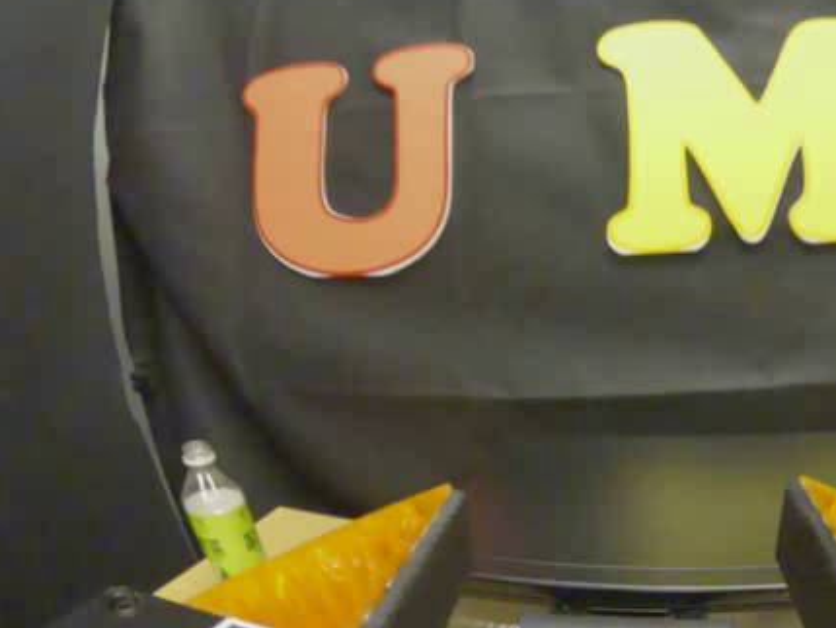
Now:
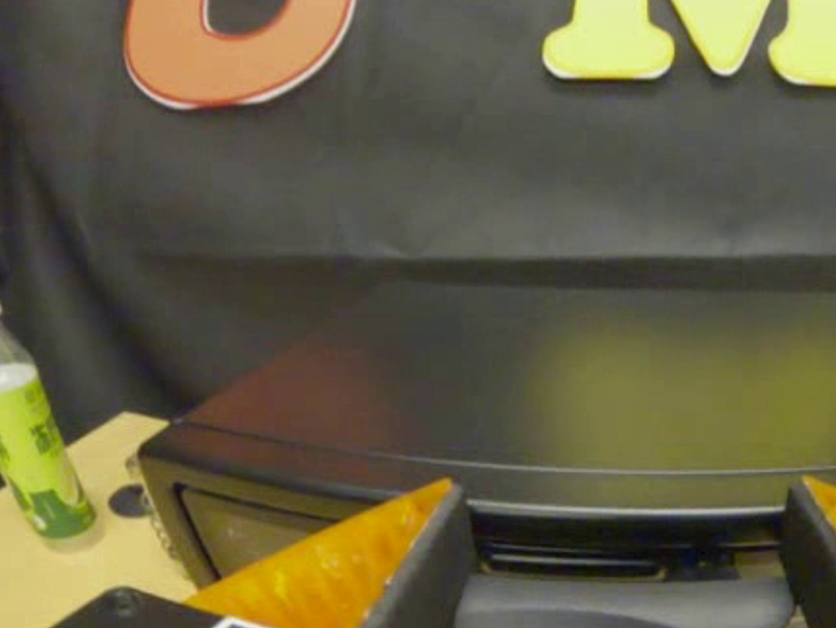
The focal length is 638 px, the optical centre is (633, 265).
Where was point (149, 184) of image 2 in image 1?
[294, 334]
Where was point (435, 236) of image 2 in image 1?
[536, 381]
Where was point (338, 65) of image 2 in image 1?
[443, 246]
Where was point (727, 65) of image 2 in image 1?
[755, 234]
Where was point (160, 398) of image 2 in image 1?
[311, 497]
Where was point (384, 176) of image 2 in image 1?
[493, 335]
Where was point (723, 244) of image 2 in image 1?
[758, 378]
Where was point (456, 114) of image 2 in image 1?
[545, 285]
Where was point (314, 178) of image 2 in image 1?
[437, 336]
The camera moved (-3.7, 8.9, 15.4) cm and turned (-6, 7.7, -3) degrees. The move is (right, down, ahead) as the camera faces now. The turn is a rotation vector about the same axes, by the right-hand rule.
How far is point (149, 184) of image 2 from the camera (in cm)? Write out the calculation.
Match in image 1: (294, 334)
Lens distortion: too large to triangulate
Estimated depth ~ 46.8 cm
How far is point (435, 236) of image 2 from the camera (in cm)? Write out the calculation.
Match in image 1: (536, 381)
Lens distortion: too large to triangulate
Estimated depth ~ 49.4 cm
